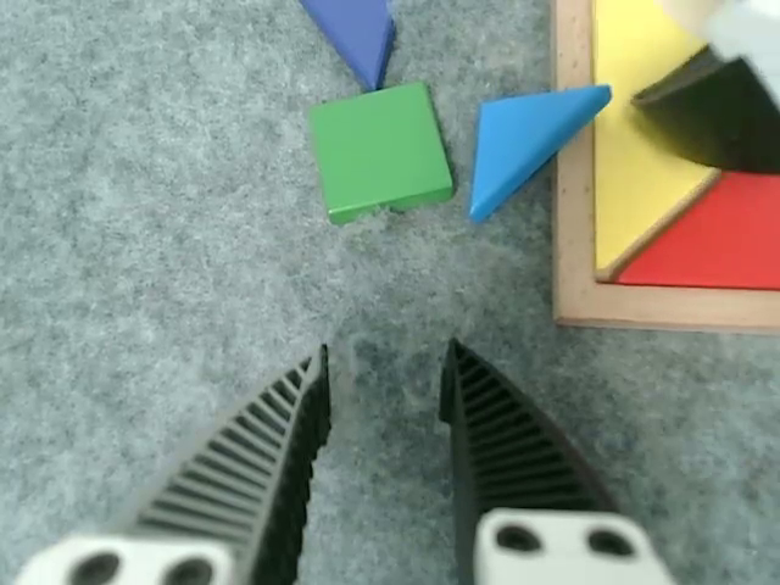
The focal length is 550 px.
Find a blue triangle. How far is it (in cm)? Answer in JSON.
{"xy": [524, 128], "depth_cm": 14.7}
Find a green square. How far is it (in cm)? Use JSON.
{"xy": [378, 140], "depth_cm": 15.5}
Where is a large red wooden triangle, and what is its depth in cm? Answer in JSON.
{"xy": [722, 244], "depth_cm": 14.2}
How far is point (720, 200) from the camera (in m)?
0.14
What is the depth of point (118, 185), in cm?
17.0
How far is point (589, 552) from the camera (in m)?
0.07
